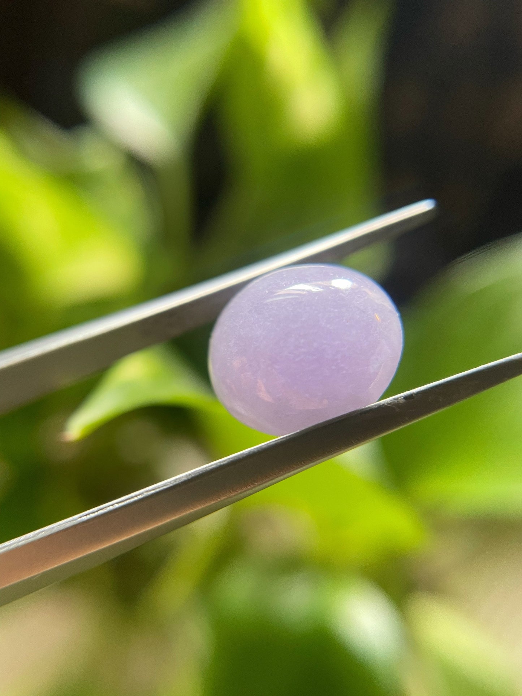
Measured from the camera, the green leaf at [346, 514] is 0.139m away.
